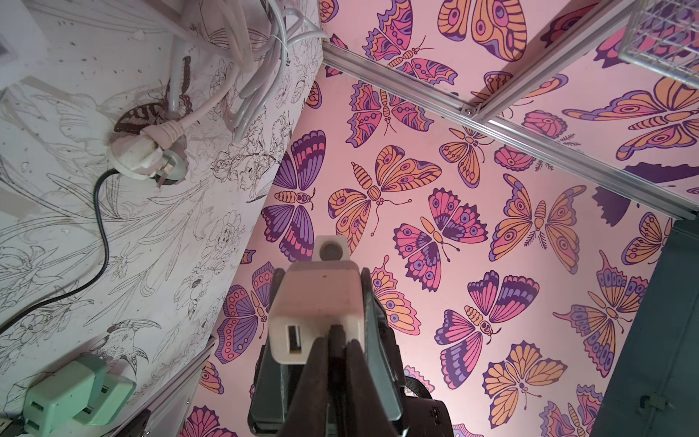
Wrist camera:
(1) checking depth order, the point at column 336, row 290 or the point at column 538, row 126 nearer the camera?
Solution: The point at column 336, row 290 is nearer.
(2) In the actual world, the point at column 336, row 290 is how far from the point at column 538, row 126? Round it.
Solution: Somewhere around 0.68m.
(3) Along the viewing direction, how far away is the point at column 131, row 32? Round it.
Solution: Looks like 0.17m.
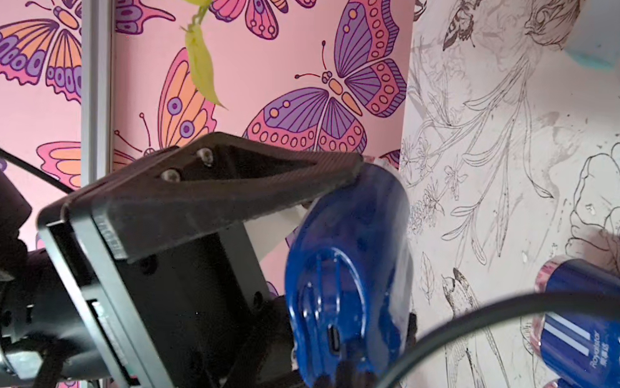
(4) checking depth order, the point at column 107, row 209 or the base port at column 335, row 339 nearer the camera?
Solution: The base port at column 335, row 339 is nearer.
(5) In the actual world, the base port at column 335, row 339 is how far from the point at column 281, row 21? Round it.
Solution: Somewhere around 0.54m.
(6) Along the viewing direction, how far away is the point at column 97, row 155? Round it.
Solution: Looks like 0.57m.
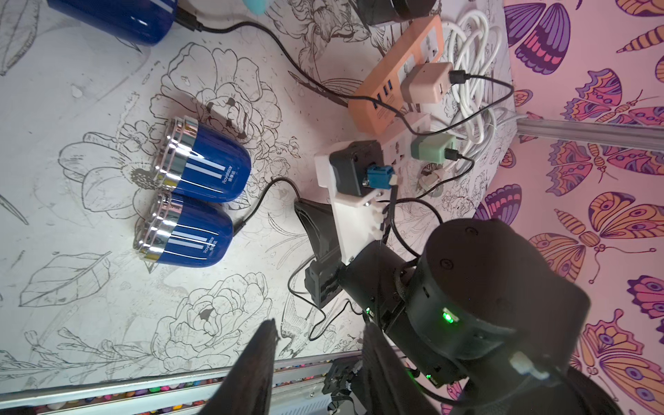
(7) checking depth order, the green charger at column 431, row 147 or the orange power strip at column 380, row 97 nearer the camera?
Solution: The orange power strip is nearer.
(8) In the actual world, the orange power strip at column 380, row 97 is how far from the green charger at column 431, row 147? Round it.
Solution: Somewhere around 0.10m.
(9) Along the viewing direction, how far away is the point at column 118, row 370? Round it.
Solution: Looks like 0.23m.
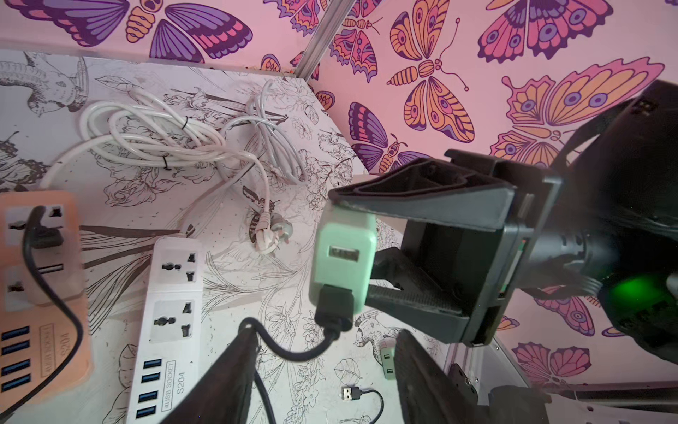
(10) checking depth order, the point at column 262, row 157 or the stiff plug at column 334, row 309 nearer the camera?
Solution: The stiff plug at column 334, row 309 is nearer.
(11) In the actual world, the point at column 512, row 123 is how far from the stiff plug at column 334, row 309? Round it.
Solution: Somewhere around 0.57m.
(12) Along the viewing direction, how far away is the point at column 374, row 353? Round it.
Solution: Looks like 0.38m.
